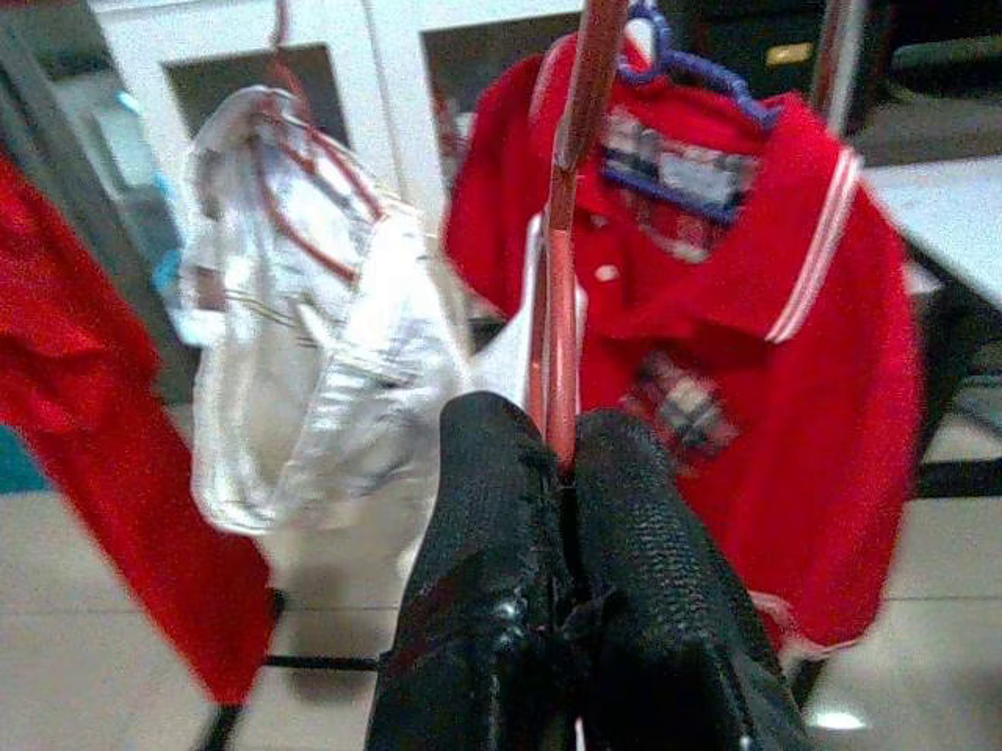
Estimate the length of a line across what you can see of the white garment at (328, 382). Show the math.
Actual span ~ 26.2 cm
Edges: (318, 151), (334, 517)
Span in pixels = sqrt((334 - 318)**2 + (517 - 151)**2) = 366 px
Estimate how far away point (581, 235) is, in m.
0.45
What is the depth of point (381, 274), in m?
0.35
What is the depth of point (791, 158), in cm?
32.6
